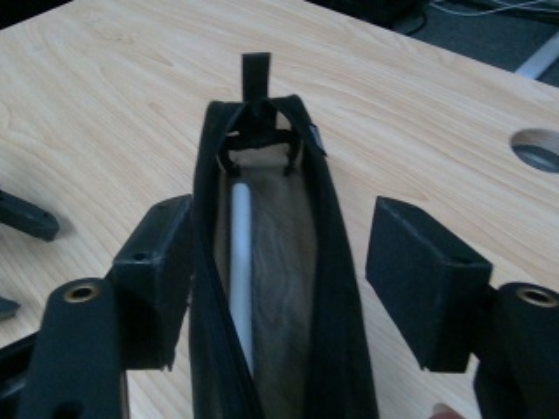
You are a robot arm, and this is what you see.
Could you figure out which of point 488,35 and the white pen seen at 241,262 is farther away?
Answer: point 488,35
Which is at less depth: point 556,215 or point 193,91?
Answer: point 556,215
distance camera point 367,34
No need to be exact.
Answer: 416 millimetres
